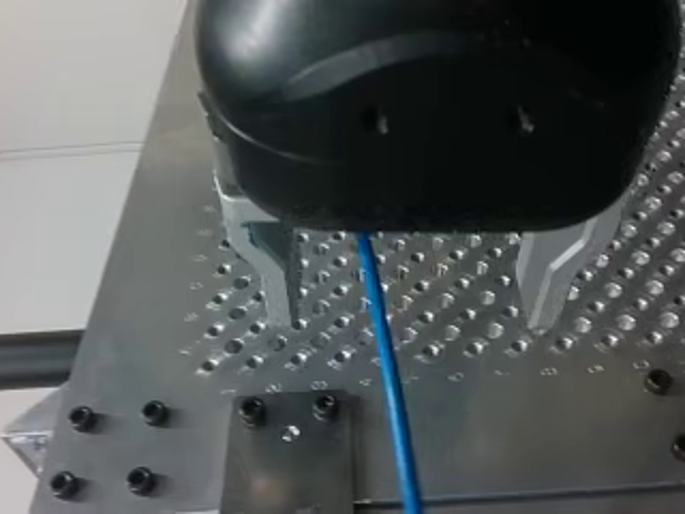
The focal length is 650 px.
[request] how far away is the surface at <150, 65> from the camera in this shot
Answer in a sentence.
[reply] I'd estimate 1453 mm.
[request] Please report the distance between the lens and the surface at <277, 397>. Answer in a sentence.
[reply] Its depth is about 276 mm.
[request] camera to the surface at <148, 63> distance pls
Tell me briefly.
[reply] 1447 mm, roughly.
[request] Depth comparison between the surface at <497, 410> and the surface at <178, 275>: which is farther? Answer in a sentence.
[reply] That would be the surface at <178, 275>.
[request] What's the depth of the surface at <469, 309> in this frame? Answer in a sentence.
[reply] It's 310 mm away.
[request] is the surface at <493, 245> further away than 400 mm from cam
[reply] no
